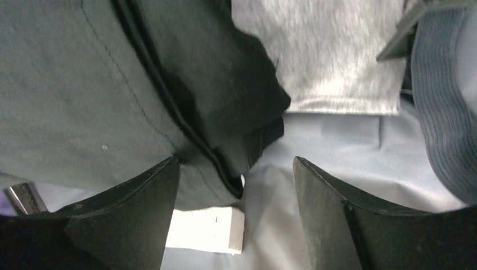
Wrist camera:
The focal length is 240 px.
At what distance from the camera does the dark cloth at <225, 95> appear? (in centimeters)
Roughly 12.9 cm
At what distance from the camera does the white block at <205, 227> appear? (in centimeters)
Roughly 20.6 cm
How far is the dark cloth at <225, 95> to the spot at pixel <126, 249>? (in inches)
Roughly 3.2 in
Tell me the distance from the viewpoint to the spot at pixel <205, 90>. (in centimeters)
Roughly 12.7 cm
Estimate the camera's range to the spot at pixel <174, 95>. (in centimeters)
Roughly 13.0 cm
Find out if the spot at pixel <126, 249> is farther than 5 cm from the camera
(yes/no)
Yes
